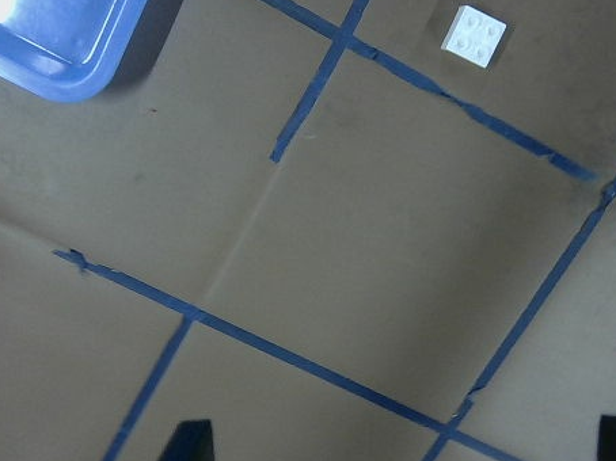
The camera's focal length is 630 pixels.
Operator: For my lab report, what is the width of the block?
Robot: It measures about 34 mm.
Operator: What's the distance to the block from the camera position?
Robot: Close to 434 mm.
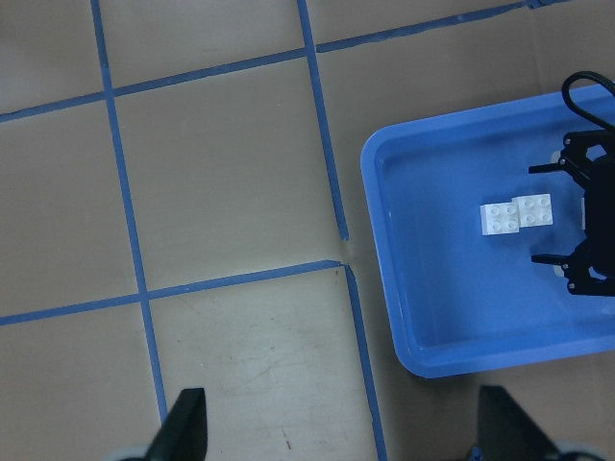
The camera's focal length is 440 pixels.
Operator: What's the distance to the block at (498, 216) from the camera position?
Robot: Close to 466 mm.
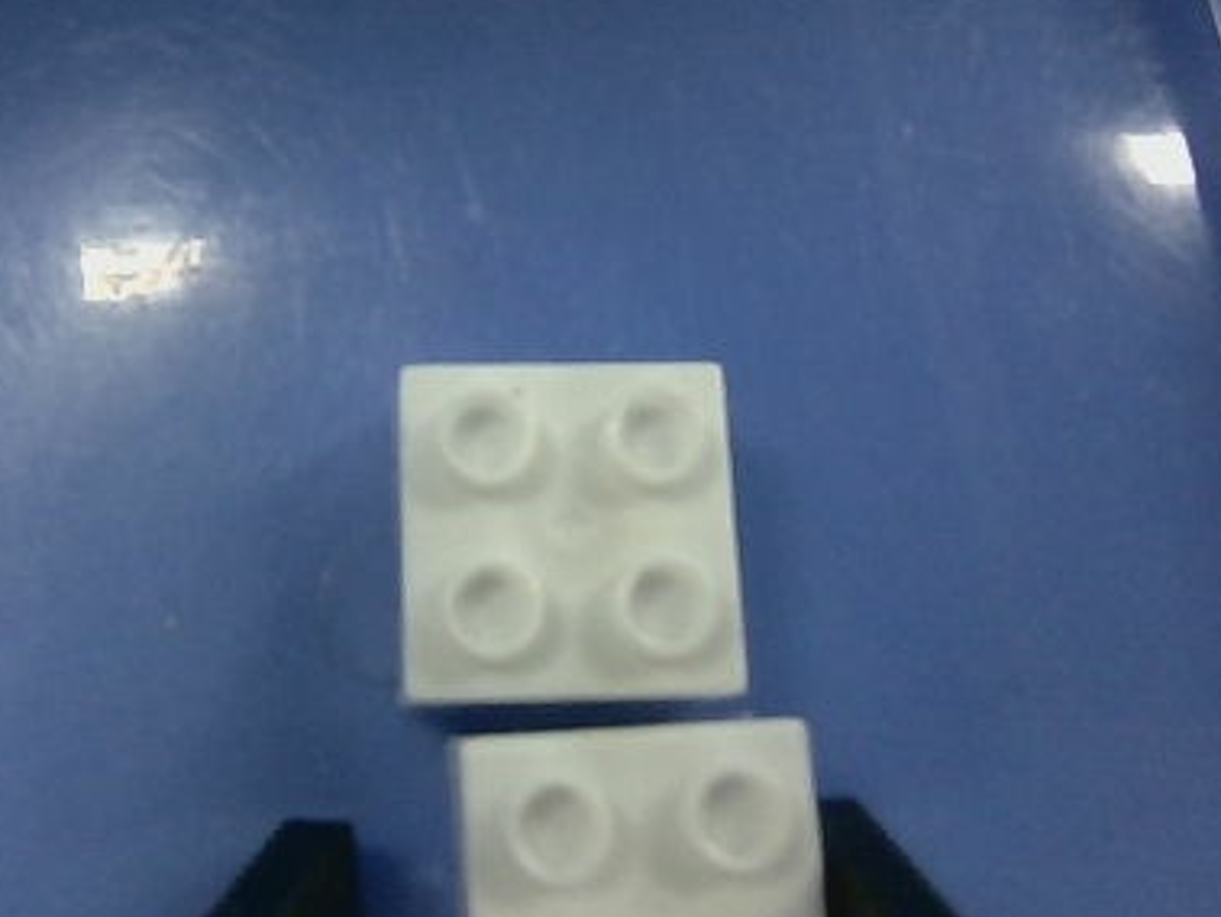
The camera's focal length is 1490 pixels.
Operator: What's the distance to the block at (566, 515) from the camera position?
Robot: Close to 142 mm.
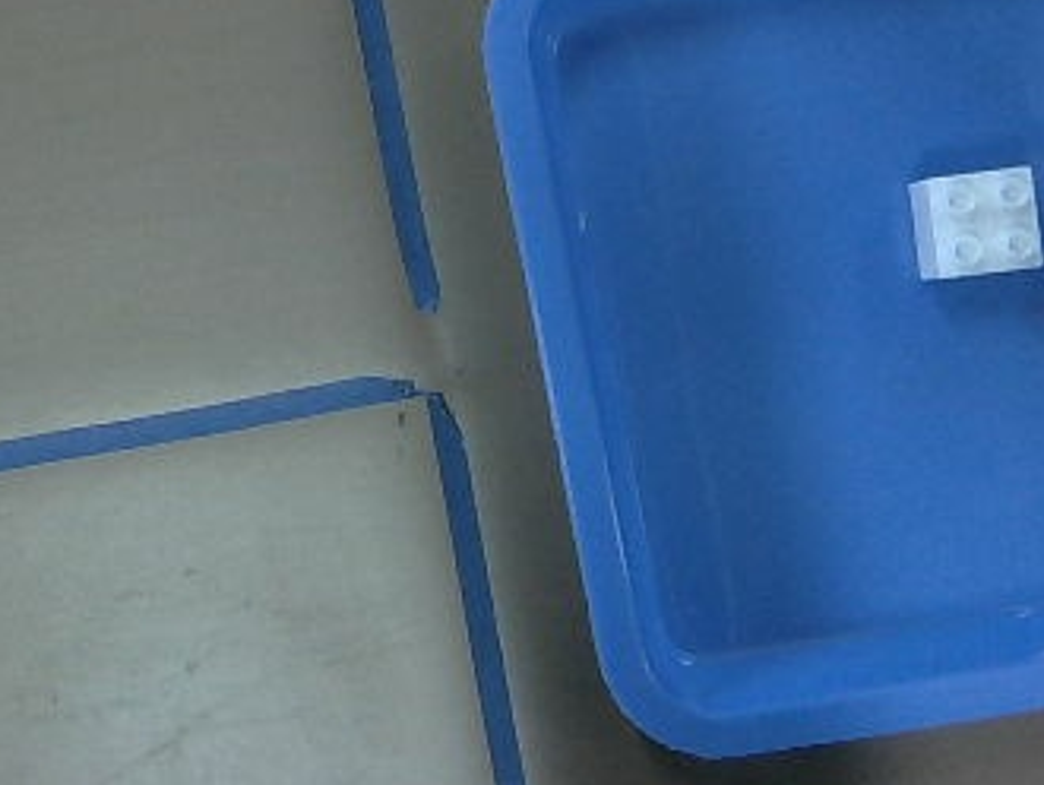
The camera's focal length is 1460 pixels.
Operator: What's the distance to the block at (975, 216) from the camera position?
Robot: Close to 462 mm.
